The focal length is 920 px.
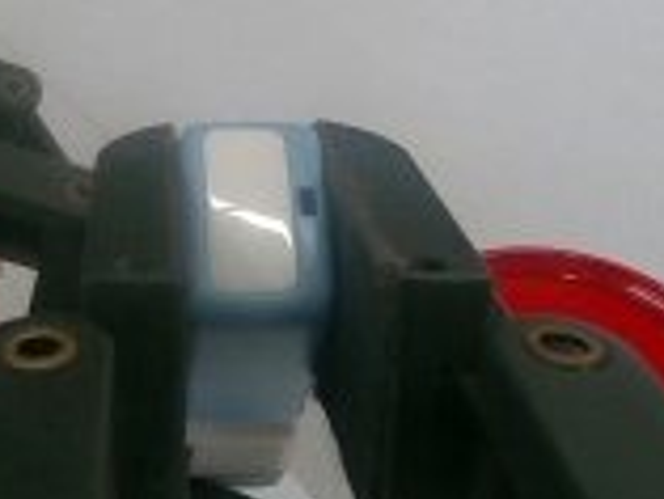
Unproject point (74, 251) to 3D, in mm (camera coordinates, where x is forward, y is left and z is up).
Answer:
(129, 37, 0)

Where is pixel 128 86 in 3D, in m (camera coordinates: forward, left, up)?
(0.307, 0.070, 0.056)

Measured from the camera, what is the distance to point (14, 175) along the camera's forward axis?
0.410 ft

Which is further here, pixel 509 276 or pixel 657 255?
pixel 657 255

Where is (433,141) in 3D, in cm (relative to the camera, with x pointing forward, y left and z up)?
(28.2, -2.9, 3.3)

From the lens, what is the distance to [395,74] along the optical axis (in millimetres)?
306

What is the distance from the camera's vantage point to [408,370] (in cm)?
9.1

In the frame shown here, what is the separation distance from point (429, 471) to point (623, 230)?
17.4cm

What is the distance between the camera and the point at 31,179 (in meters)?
0.126

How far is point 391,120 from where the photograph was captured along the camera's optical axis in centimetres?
29.0

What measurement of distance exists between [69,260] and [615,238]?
16.5 centimetres

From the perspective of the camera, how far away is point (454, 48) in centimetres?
31.5

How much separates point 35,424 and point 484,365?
0.134 feet

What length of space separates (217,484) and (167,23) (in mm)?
244

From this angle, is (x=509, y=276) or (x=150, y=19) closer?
(x=509, y=276)

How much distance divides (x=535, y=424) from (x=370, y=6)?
0.906 feet

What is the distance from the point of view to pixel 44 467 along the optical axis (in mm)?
68

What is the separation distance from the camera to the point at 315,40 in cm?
32.3

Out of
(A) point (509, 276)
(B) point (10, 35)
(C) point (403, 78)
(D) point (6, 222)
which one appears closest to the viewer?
(D) point (6, 222)

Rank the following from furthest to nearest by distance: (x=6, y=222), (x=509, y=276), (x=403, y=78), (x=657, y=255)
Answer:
(x=403, y=78)
(x=657, y=255)
(x=509, y=276)
(x=6, y=222)

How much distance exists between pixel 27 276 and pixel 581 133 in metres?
0.167

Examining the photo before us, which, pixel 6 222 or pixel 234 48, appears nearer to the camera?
pixel 6 222

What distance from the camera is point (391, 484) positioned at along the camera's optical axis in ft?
0.316
